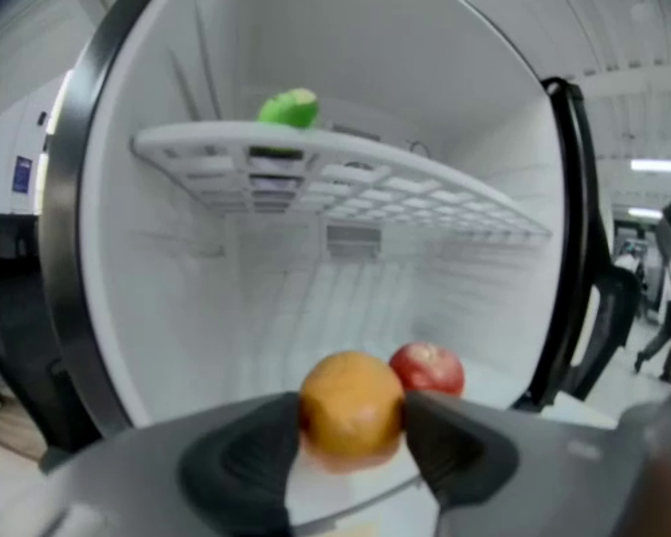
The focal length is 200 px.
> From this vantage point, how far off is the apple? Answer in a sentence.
The range from the camera to the apple is 14.3 cm.
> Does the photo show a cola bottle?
No
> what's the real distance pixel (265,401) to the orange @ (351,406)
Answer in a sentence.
A straight line from pixel (265,401) to the orange @ (351,406) would be 3.8 cm long.
